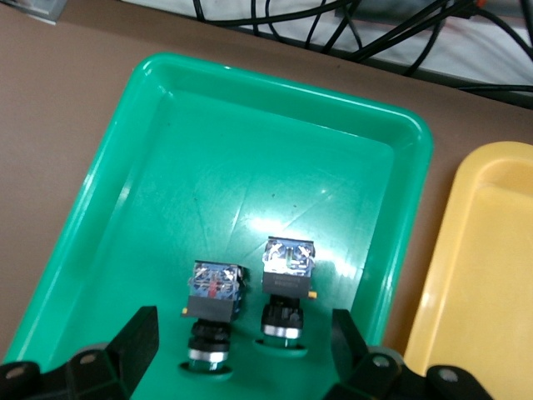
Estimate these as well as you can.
The range from the camera to the yellow tray seen at [472, 325] is 22.6cm.
Aligning the claw with the yellow tray seen at [472, 325] in the end effector's frame takes 15.6cm right and 3.5cm down.
